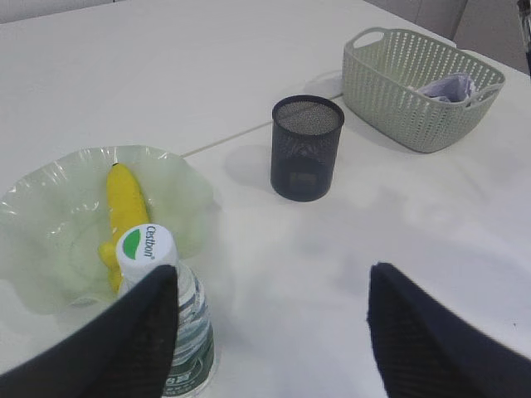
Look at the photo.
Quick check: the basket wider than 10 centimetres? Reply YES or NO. YES
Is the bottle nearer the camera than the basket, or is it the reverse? the bottle
